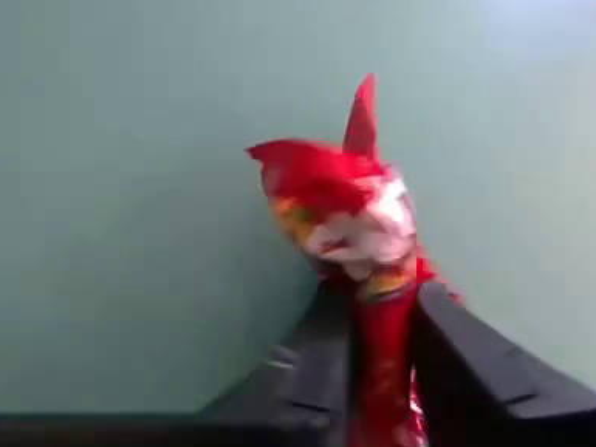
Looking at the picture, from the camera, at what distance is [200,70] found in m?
0.111

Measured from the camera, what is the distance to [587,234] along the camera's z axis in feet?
0.431

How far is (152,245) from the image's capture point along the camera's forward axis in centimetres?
9.9

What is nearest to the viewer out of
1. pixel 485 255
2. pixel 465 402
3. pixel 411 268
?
pixel 465 402

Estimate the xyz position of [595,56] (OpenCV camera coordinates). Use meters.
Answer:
(0.094, -0.053, 0.152)

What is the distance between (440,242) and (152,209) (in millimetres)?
64

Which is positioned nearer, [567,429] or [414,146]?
[567,429]

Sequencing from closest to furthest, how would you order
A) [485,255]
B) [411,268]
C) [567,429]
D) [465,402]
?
[567,429] < [465,402] < [411,268] < [485,255]

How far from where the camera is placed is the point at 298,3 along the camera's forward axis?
0.124 m

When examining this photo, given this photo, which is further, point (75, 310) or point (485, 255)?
point (485, 255)

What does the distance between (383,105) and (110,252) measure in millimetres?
70

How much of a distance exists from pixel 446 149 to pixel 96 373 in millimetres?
92

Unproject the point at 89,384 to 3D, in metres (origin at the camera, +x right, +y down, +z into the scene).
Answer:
(-0.036, 0.028, 0.089)

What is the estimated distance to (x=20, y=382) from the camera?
0.287 ft

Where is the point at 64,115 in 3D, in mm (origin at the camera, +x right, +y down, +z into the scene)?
(-45, -21, 103)

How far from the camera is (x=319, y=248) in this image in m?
0.085

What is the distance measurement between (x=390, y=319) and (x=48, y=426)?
0.063 m

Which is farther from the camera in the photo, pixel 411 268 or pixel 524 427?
pixel 411 268

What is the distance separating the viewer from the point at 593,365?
12.0cm

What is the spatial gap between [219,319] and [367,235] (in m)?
0.035

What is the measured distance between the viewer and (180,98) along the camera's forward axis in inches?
4.26

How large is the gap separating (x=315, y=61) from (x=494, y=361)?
0.081 meters

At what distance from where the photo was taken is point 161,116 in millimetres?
106
